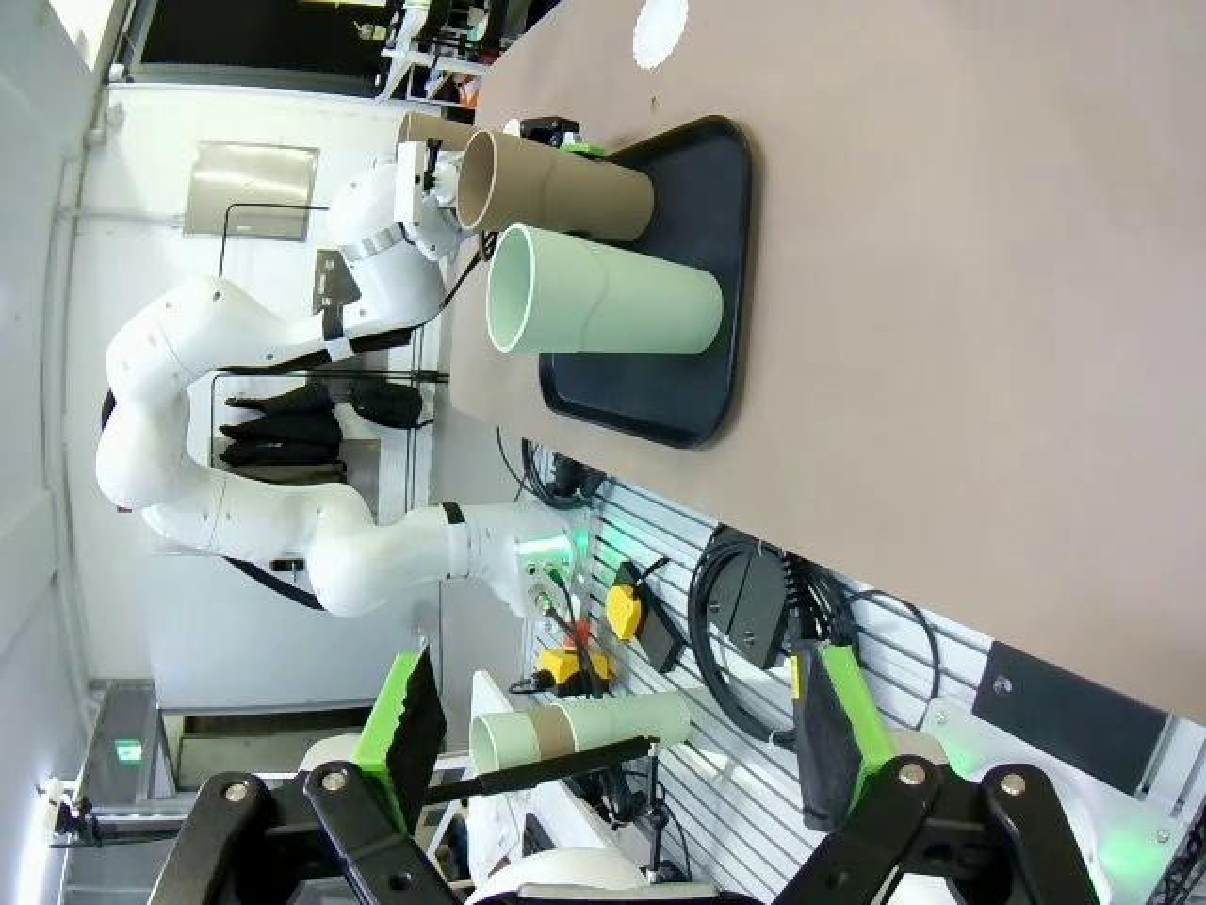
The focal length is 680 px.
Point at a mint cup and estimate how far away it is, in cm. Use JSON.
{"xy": [562, 293], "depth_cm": 42.0}
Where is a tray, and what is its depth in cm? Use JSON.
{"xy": [668, 400], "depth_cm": 56.3}
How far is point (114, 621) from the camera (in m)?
3.590
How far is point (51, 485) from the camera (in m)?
3.029
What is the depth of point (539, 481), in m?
1.046
